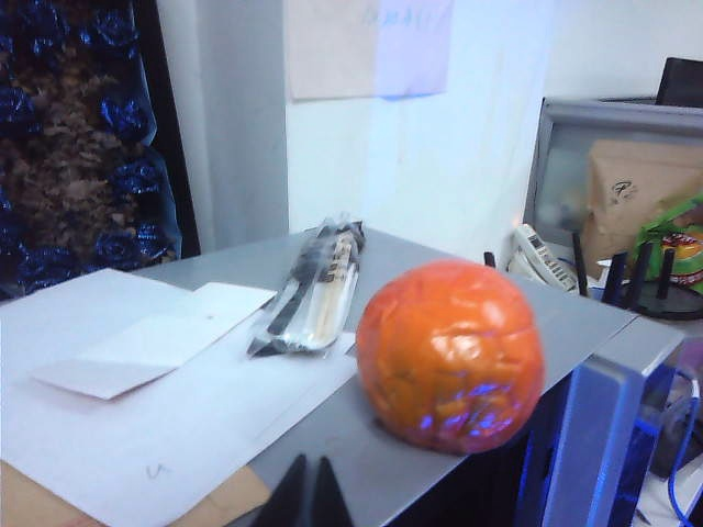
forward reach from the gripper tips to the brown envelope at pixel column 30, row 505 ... 0.044 metres
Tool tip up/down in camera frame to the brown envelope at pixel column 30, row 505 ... Down
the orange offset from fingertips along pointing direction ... 0.071 metres
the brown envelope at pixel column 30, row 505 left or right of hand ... Left
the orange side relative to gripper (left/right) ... Right
